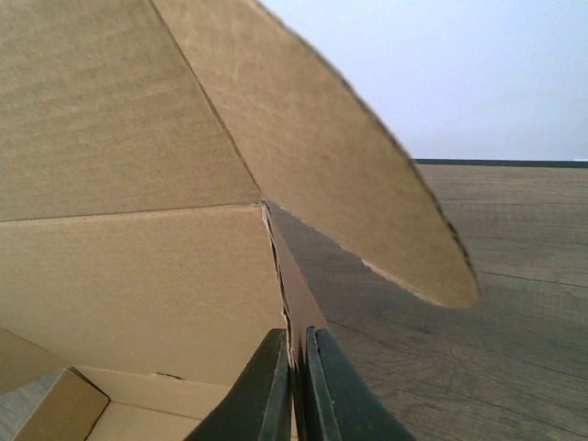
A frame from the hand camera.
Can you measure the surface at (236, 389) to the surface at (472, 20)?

Around 17.3 in.

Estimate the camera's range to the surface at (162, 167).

Around 3.8 in.

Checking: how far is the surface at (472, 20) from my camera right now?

Around 14.7 in.

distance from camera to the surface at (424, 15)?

Around 15.3 in.

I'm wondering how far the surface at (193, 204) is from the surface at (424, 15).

Around 15.7 in.

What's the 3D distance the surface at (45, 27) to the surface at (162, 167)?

Around 1.5 in.

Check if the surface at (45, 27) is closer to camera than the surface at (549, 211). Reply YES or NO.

YES.

